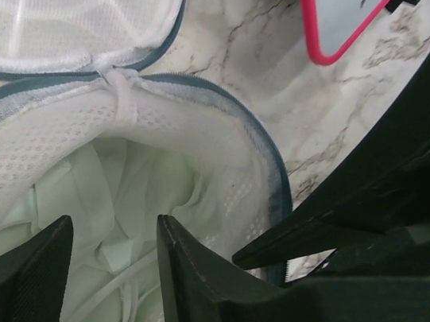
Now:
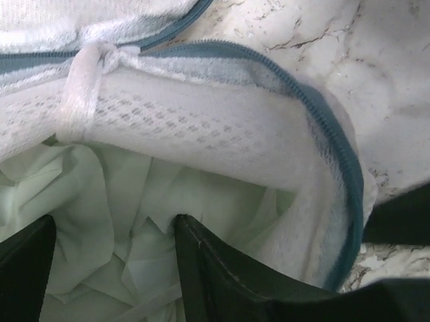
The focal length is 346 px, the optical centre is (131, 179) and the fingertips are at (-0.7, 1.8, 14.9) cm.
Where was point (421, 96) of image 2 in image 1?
[266, 109]
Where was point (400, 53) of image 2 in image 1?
[252, 82]
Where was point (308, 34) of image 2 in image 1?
[199, 66]
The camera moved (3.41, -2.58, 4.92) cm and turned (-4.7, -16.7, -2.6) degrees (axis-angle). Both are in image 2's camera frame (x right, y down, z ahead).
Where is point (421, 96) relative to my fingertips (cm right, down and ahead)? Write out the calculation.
Same point in image 1: (266, 109)
Lens distortion: small
Without the rotation = (266, 109) rotated by (4.7, 16.7, 2.6) degrees = (411, 73)
Shift in y = 73 - 96 = -23 px
Pixels from centre = 73 - 179 = -106 px
Depth = (focal length · move down - pixels from centre · move ahead) / shift = (346 · (-2.58) - (-106) · 4.92) / (-23) = (-892.68 - (-521.52)) / (-23) = -371.16 / (-23) = 16.1 cm
Right of the camera ≈ 13.7 cm
Down from the camera ≈ -3.9 cm
Offset = (right, down, depth) - fingertips = (13.7, -3.9, 16.1) - (-0.7, 1.8, 14.9) = (14.4, -5.7, 1.2) cm
Between the fingers? no
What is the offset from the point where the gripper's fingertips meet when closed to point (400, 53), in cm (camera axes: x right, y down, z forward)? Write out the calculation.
Same point in image 1: (252, 82)
Lens distortion: small
Without the rotation = (252, 82) rotated by (4.7, 16.7, 2.6) degrees = (395, 40)
Shift in y = 40 - 53 = -13 px
Pixels from centre = 40 - 179 = -139 px
Depth = (focal length · move down - pixels from centre · move ahead) / shift = (346 · (-2.58) - (-139) · 4.92) / (-13) = (-892.68 - (-683.88)) / (-13) = -208.8 / (-13) = 16.1 cm
Right of the camera ≈ 12.7 cm
Down from the camera ≈ -5.9 cm
Offset = (right, down, depth) - fingertips = (12.7, -5.9, 16.1) - (-0.7, 1.8, 14.9) = (13.4, -7.7, 1.2) cm
Between the fingers? no
